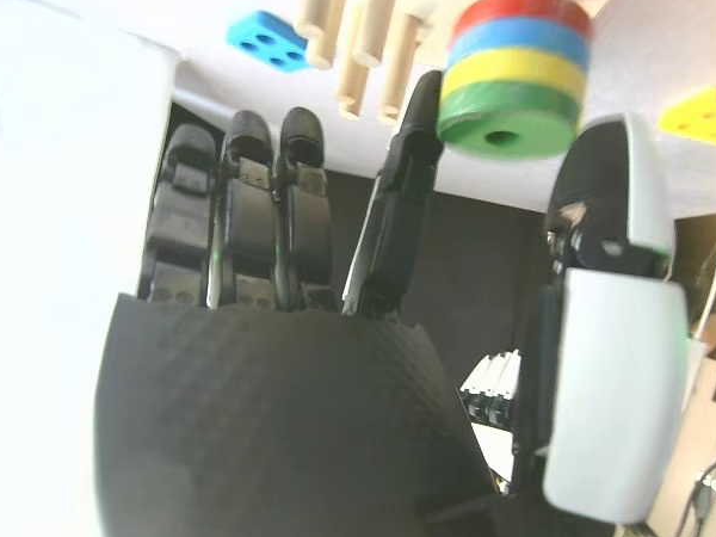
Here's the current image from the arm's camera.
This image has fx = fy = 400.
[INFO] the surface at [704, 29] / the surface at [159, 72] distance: 0.332 metres
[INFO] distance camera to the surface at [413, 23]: 0.164 metres
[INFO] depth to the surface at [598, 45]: 0.177 metres
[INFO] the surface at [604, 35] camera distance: 0.168 metres
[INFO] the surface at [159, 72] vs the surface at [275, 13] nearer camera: The surface at [275, 13]
